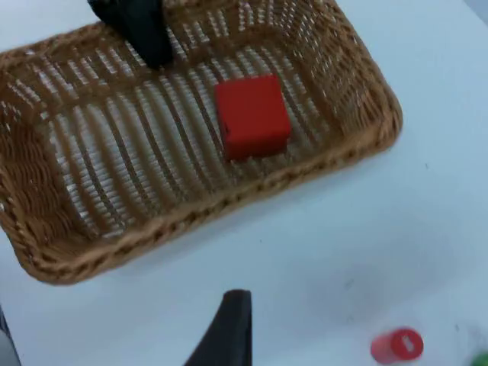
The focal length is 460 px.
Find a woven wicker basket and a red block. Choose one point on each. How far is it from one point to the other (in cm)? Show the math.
Woven wicker basket: pixel (114, 168), depth: about 50.2 cm
Red block: pixel (255, 120), depth: about 45.3 cm
Offset across the image: about 15.6 cm
Depth offset = 50.2 - 45.3 = 4.9 cm
Distance = sqrt(offset across the image^2 + depth offset^2) = sqrt(15.6^2 + 4.9^2) = 16.4 cm
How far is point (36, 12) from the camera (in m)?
0.58
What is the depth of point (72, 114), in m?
0.52
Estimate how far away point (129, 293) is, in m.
0.45
